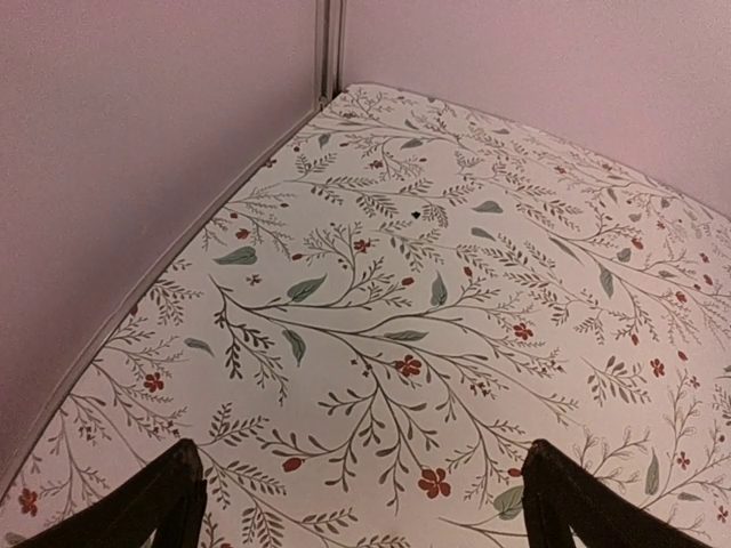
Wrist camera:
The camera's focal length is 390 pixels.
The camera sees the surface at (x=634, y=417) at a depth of 21.9 centimetres.
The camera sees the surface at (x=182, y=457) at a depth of 8.2 centimetres.
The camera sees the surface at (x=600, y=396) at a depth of 23.0 centimetres.
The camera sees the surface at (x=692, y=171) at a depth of 40.0 centimetres.
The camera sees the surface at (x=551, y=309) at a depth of 27.7 centimetres.
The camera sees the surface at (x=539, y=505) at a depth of 8.1 centimetres.
